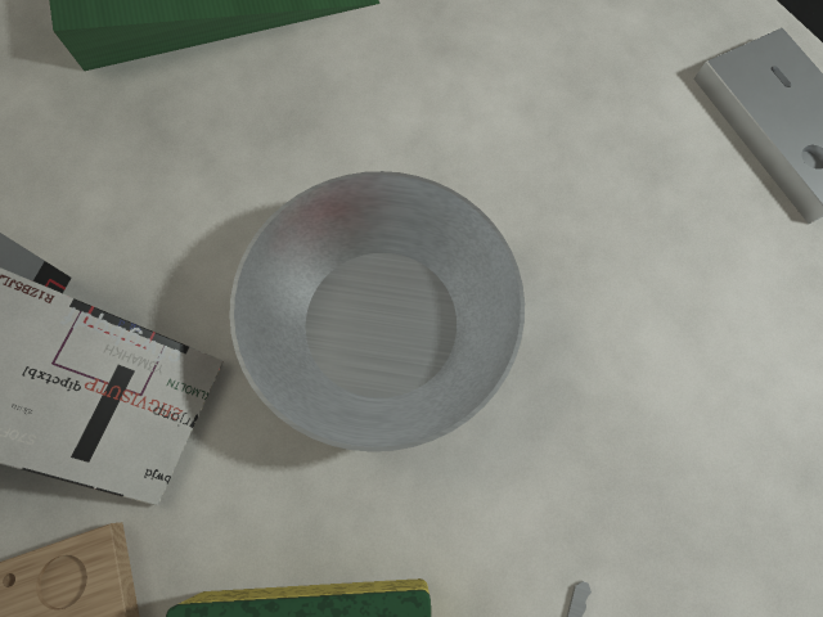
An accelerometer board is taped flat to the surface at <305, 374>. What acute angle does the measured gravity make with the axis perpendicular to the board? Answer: About 49°
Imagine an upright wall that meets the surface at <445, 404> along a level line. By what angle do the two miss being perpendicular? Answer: About 53°
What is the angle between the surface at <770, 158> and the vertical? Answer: About 0°
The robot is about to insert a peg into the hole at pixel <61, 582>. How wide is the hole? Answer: About 2.1 cm
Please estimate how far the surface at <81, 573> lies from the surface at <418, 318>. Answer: About 18.4 cm
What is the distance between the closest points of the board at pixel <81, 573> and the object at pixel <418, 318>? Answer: About 8.9 cm
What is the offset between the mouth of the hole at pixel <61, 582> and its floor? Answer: About 0.3 cm
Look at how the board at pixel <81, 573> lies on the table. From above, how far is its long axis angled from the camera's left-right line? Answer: About 19°
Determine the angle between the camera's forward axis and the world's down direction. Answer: About 18°
